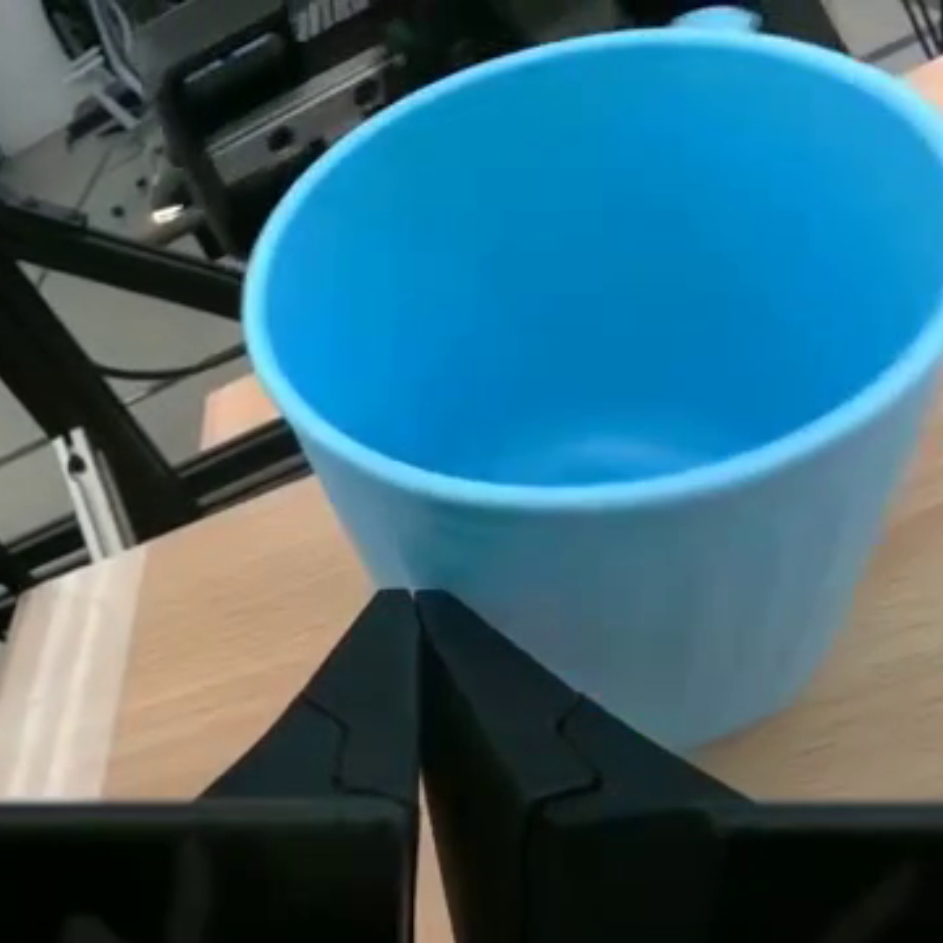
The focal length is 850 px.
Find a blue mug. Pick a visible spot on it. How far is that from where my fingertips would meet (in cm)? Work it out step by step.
Where the fingertips would meet: pixel (431, 622), depth: about 10.9 cm
Blue mug: pixel (622, 273), depth: about 13.9 cm
Ahead = object depth - fingertip depth = 13.9 - 10.9 = 3.0 cm
Right of the fingertips: about 3.4 cm
Down from the fingertips: about -5.2 cm
Total distance = sqrt(ahead^2 + right^2 + down^2) = sqrt(3.0^2 + 3.4^2 + (-5.2)^2) = 6.9 cm
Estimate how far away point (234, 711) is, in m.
0.194
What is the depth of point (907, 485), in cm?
16.1
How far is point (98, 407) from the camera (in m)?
0.454
